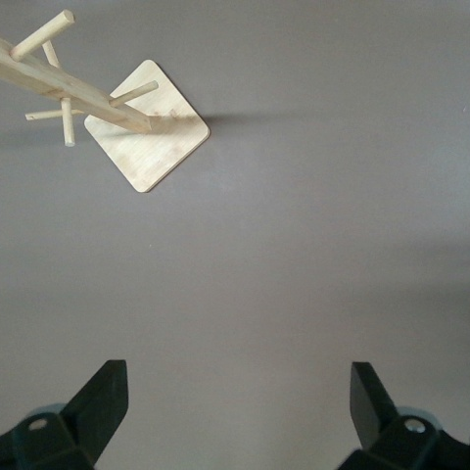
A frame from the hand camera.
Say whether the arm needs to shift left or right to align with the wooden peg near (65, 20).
Left
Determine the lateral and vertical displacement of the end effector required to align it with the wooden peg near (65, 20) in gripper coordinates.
Left: 14.2 centimeters; up: 21.9 centimeters
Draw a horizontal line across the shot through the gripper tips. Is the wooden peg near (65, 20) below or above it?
Above
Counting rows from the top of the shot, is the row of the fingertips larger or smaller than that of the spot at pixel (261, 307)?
Larger
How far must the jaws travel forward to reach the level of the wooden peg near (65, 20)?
14.5 centimeters
